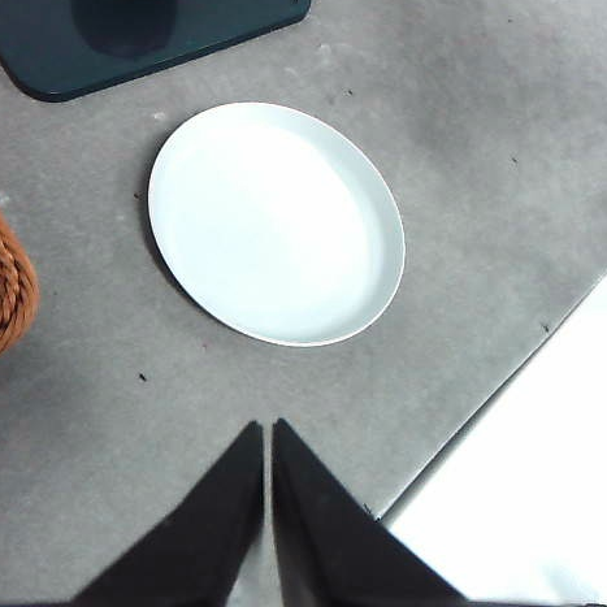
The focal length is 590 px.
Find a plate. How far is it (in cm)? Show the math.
Position in the image: (274, 221)
Edges: (179, 127), (373, 321)
Size in pixels = sqrt((373 - 179)**2 + (321 - 127)**2) = 274 px
Physical size ~ 18.9 cm
Depth = focal length * physical size / size in pixels = 590 * 18.9 / 274 = 40.7 cm
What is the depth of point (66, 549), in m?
0.301
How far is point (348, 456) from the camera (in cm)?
37.4
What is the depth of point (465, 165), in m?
0.517
